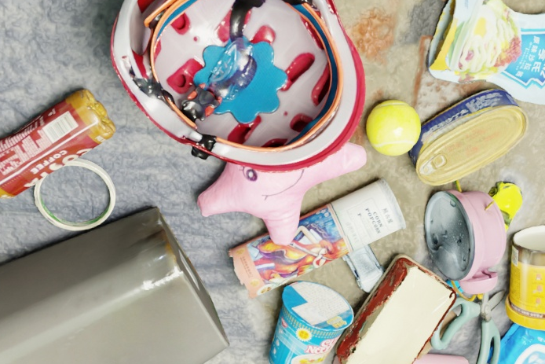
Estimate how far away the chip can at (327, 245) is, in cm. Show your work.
Edges: (236, 275), (396, 200)
Actual size across the line of sight ≈ 22.2 cm
Apparent size = √((396 - 236)² + (275 - 200)²) = 177 px
Focal length ≈ 720 px
Depth = focal length × actual size / apparent size = 720 × 22.2 / 177 = 90.3 cm
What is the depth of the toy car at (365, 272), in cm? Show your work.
Edges: (348, 253), (370, 291)
Actual size across the line of sight ≈ 5.9 cm
Apparent size = √((370 - 348)² + (291 - 253)²) = 44 px
Depth = focal length × actual size / apparent size = 720 × 5.9 / 44 = 96.5 cm
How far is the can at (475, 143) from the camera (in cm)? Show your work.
Edges: (415, 171), (523, 112)
Actual size across the line of sight ≈ 15.2 cm
Apparent size = √((523 - 415)² + (171 - 112)²) = 123 px
Depth = focal length × actual size / apparent size = 720 × 15.2 / 123 = 89.0 cm
